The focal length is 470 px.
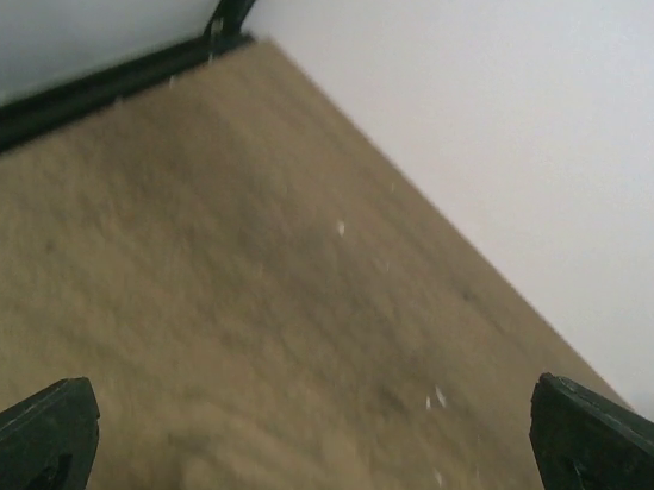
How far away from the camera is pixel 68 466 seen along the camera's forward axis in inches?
3.29

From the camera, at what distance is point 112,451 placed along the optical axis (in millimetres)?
258

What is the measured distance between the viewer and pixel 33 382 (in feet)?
0.82

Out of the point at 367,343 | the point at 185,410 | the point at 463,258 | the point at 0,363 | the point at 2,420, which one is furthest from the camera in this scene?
the point at 463,258

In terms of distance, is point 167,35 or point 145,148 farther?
point 167,35

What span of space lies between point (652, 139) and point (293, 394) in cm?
42.5

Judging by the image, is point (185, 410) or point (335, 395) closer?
point (185, 410)

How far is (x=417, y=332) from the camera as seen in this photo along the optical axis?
46.1cm

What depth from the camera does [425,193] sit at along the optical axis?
600 mm

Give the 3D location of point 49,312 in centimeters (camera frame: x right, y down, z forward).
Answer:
(-16.6, 4.0, 27.2)

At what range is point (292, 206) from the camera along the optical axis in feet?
1.45

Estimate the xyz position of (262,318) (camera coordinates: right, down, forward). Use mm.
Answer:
(-50, 57, 362)

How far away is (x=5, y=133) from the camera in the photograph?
0.33m

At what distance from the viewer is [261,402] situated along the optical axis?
327 millimetres

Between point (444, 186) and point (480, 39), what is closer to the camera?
point (480, 39)

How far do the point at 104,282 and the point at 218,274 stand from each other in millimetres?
84

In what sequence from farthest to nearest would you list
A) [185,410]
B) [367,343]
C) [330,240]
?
[330,240] > [367,343] > [185,410]

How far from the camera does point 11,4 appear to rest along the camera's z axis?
295 mm

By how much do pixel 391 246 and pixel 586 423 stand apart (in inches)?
16.88

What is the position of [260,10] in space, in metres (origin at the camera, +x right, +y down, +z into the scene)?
(-0.081, -0.285, 0.554)

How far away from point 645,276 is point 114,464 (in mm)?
569

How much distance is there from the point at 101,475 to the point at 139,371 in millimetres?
60

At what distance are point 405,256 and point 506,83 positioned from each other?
210 millimetres
